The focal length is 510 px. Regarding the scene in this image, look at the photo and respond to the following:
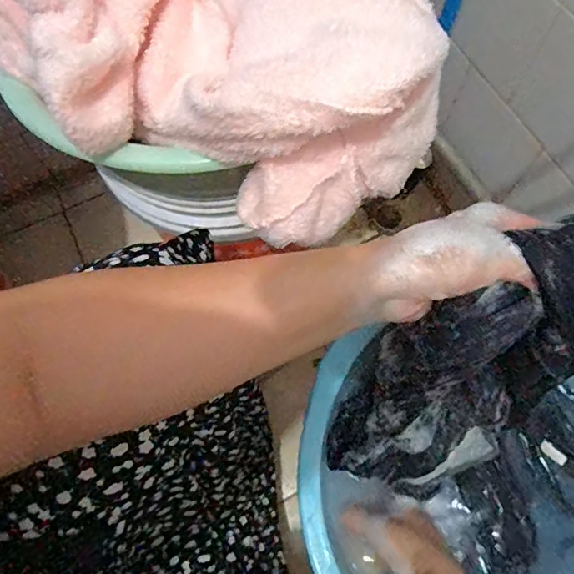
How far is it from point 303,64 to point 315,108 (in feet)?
0.091

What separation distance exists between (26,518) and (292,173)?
28.3 centimetres

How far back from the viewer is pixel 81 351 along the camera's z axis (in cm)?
26.4

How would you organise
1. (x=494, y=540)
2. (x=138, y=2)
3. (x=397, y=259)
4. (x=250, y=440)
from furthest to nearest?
(x=250, y=440)
(x=494, y=540)
(x=138, y=2)
(x=397, y=259)

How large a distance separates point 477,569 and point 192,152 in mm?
440

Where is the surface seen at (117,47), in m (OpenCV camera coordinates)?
(-0.114, -0.163, 0.337)

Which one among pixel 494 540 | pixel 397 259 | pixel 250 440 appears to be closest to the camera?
pixel 397 259

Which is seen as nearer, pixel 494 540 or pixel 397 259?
pixel 397 259

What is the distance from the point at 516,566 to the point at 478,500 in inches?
2.38

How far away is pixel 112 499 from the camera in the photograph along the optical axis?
0.368 meters

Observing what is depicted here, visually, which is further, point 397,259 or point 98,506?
point 98,506

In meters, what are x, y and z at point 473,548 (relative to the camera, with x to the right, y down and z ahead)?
(0.172, 0.238, 0.476)

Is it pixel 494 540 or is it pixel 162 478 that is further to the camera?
pixel 494 540

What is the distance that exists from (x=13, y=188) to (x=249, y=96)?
2.105ft

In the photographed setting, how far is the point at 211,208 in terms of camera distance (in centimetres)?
52.0

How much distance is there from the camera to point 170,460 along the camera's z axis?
39.1cm

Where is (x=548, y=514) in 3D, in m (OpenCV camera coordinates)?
(0.248, 0.214, 0.487)

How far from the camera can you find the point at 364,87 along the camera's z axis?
286 mm

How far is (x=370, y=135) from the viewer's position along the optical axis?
35.9 cm

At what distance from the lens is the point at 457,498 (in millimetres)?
489

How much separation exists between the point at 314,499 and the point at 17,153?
0.655m

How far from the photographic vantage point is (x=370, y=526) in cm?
44.6

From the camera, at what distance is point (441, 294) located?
0.299 metres
